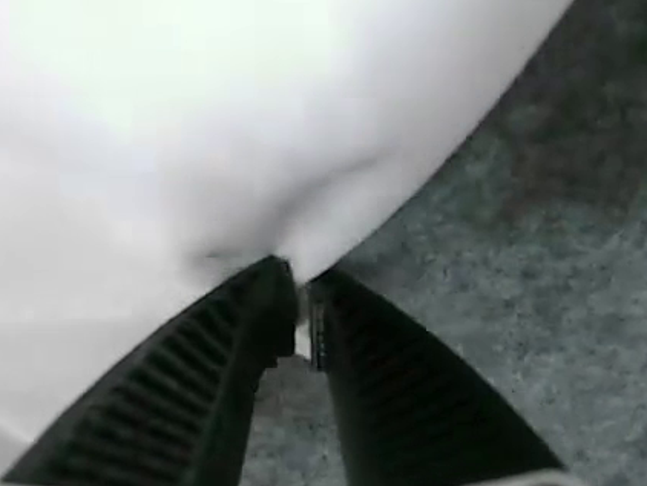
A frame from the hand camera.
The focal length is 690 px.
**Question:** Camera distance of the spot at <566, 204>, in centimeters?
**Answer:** about 11.7 cm

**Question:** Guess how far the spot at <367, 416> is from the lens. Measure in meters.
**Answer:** about 0.098 m

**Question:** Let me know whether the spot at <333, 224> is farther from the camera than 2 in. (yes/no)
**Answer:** yes

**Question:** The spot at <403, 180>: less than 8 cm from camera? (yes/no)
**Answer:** no

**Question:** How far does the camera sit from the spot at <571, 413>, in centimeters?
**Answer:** about 15.2 cm

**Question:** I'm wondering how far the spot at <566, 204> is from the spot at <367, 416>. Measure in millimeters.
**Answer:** about 50 mm

